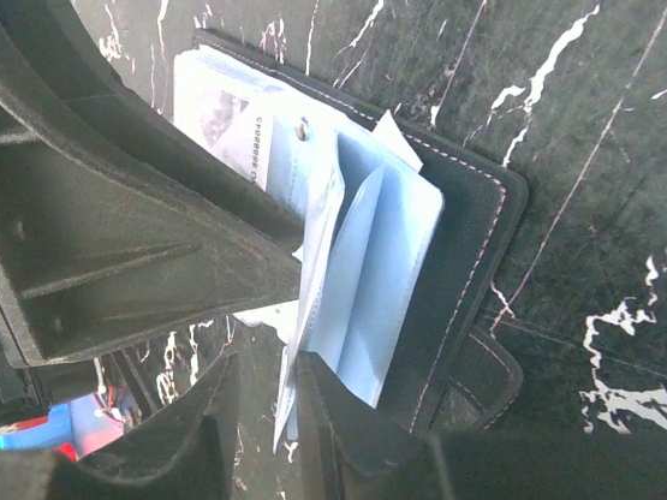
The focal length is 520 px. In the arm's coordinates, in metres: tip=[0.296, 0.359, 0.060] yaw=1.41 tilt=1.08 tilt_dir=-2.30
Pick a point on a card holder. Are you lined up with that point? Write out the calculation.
Card holder: pixel (483, 189)
Going straight down, the gripper lands at: (339, 337)
Gap right in the picture ≈ 0.034 m
Gap up in the picture ≈ 0.050 m
Picture right, in the arm's axes = (cos(yaw), sin(yaw)) = (cos(1.41), sin(1.41)) = (0.160, 0.987)
Picture up, in the arm's axes = (-sin(yaw), cos(yaw)) = (-0.987, 0.160)
Move = gap right · picture right + gap up · picture up = 0.034 · (0.160, 0.987) + 0.050 · (-0.987, 0.160) = (-0.044, 0.042) m
New position = tip + move = (0.296, 0.359) + (-0.044, 0.042) = (0.252, 0.401) m
Length of the move = √((-0.044)² + 0.042²) = 0.061 m
Lined up (within 0.02 m)? 0.061 ≥ 0.02, so no
